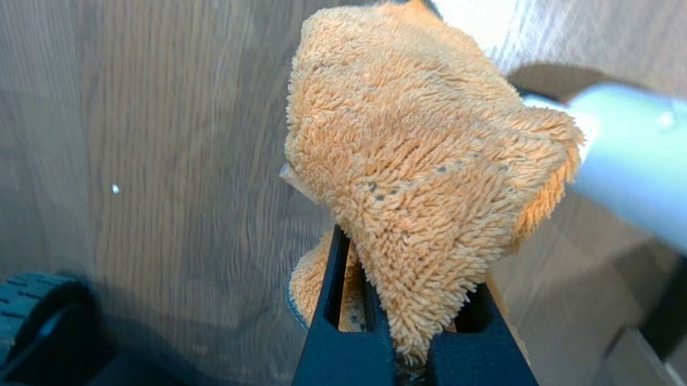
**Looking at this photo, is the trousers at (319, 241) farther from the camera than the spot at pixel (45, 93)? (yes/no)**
not found

**At which pixel can you see a white tube, and how far away, in centimeters?**
(665, 165), 22 cm

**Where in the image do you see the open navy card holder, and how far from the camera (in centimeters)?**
open navy card holder not found

